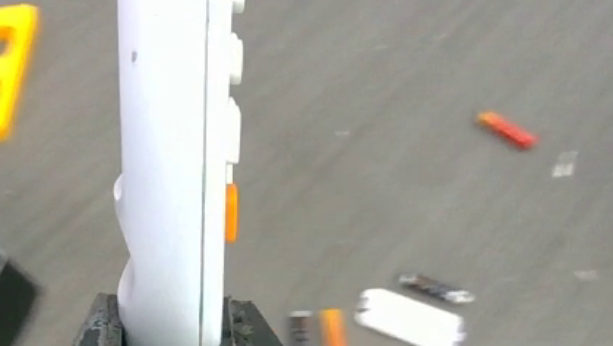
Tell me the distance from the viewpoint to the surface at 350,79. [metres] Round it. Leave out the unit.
0.53
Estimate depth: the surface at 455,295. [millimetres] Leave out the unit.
435
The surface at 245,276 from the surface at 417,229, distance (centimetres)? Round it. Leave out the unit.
13
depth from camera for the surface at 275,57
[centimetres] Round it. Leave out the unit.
53
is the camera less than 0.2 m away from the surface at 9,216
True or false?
False.
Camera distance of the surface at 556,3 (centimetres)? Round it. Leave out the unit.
60
